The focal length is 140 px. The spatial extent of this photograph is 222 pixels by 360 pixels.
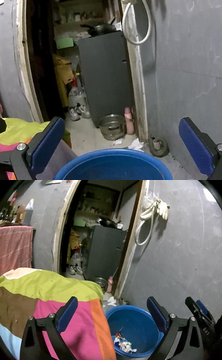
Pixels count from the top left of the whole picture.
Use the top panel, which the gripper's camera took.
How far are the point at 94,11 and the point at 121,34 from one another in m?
1.053

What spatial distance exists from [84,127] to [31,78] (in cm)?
77.0

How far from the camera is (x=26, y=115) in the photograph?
0.796 metres

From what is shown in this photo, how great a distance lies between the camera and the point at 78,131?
129.3cm

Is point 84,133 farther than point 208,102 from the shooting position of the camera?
Yes

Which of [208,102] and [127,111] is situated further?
[127,111]

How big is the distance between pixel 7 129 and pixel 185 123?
50.6 centimetres

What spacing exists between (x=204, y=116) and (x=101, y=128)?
0.820 m

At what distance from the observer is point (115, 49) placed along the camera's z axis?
1.161 meters

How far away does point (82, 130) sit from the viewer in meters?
1.305

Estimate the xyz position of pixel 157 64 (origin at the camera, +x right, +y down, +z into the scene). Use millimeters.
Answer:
(282, -157, 795)

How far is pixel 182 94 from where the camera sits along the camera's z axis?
59.3 cm

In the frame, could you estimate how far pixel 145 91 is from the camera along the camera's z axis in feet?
2.868

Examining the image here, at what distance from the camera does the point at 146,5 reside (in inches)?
24.42

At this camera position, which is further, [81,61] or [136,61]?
[81,61]

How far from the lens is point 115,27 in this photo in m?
1.378

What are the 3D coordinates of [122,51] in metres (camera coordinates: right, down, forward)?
(0.100, -0.337, 1.180)
